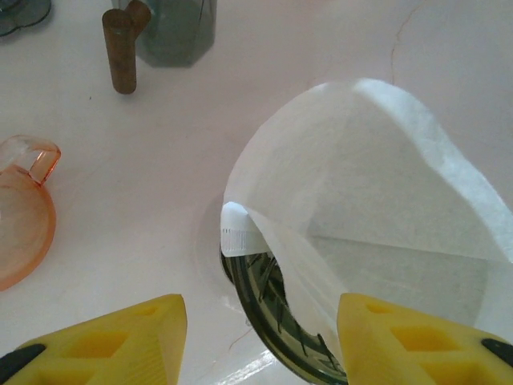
Give the sideways, vertical and forward/back distances from the fingertips to the dripper at (272, 321). Use a full sentence.
=> For the tool tip to get to the dripper at (272, 321), move it 0.3 cm to the right, 0.5 cm down and 0.0 cm forward.
